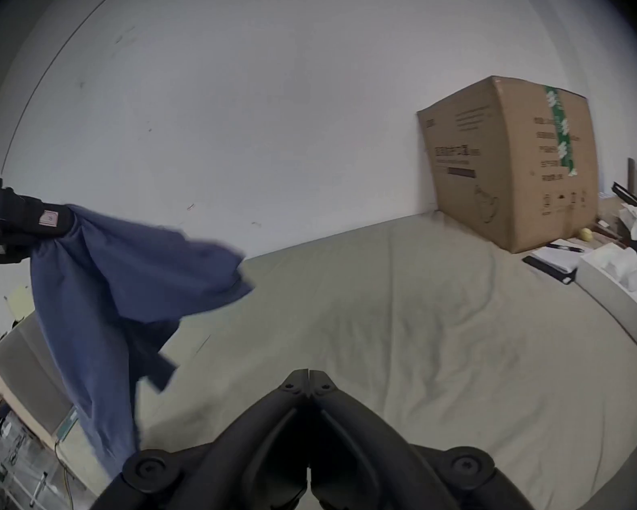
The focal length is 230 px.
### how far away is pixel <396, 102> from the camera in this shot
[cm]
90 cm

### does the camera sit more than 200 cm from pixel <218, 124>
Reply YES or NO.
NO

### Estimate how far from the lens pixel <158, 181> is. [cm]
107 cm

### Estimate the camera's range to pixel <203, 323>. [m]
0.67 m

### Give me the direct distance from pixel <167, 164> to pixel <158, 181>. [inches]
5 in

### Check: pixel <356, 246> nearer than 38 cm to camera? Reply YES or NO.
NO

